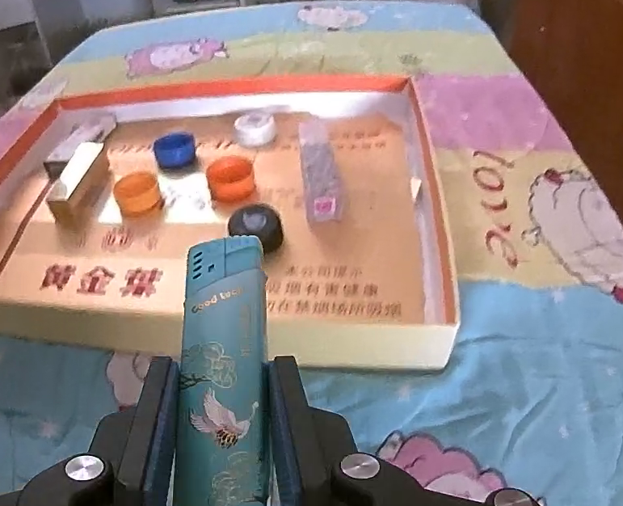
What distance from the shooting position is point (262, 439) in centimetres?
10.9

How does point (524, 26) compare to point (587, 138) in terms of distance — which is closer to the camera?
point (587, 138)

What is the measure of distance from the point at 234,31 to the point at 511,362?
493mm

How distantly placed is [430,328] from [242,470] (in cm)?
10.8

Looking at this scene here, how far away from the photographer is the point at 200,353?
0.394 ft

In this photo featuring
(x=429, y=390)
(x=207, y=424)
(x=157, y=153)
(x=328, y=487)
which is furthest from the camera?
(x=157, y=153)

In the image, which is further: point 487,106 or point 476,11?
point 476,11

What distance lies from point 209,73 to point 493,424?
406 millimetres

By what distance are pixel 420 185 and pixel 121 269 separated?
0.599ft

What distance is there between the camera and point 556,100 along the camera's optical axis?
84.1 centimetres

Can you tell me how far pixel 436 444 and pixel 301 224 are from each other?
0.144 meters

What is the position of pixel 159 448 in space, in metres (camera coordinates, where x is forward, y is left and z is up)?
(0.083, 0.027, -0.036)

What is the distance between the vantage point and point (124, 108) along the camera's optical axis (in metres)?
0.382

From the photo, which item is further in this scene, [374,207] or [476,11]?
[476,11]

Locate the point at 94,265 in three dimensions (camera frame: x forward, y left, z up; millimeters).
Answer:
(268, 124, -8)

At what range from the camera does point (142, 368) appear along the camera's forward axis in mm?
220

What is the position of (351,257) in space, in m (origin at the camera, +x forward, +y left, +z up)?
(0.264, -0.021, -0.002)

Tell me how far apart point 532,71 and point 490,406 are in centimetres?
94.2

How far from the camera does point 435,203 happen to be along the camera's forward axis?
0.257 metres

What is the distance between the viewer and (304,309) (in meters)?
0.242

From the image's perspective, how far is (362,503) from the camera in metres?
0.073

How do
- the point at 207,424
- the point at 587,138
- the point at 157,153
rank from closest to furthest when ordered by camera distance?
1. the point at 207,424
2. the point at 157,153
3. the point at 587,138

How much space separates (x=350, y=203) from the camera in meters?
0.293
